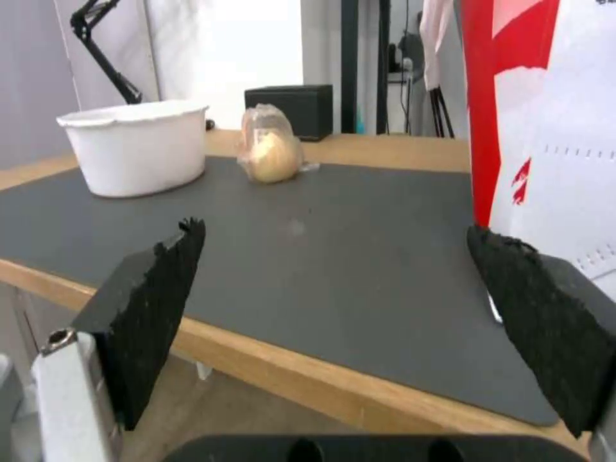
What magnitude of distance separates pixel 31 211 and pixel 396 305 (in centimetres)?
57.6

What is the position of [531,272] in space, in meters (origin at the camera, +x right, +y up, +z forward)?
(0.064, -0.008, 0.090)

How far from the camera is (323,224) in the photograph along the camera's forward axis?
0.418 meters

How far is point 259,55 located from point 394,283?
2.474 feet

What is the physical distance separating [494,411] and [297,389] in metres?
0.137

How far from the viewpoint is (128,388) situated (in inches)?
3.17

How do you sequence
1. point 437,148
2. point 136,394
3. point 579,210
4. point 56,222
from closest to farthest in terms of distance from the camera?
1. point 136,394
2. point 579,210
3. point 56,222
4. point 437,148

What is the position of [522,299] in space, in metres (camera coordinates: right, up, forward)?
(0.064, -0.014, 0.093)

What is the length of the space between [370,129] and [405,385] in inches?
55.52

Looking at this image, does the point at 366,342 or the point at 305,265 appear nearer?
the point at 366,342

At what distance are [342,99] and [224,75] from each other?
1.201ft

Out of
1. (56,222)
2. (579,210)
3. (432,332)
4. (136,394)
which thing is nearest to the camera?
(136,394)

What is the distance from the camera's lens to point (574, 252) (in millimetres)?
204

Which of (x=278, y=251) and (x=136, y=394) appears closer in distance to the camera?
(x=136, y=394)

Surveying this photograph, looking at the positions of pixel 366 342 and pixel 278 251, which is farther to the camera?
pixel 278 251

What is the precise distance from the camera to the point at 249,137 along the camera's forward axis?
520mm

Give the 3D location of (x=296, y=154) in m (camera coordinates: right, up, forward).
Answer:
(-0.022, 0.105, 0.539)

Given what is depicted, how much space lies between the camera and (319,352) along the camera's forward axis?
0.247 meters

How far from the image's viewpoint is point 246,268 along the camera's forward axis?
0.347 meters

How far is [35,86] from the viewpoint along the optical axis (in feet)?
3.288

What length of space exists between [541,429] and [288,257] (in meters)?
0.247

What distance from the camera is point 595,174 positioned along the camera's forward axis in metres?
0.191

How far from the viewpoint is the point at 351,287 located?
0.308m
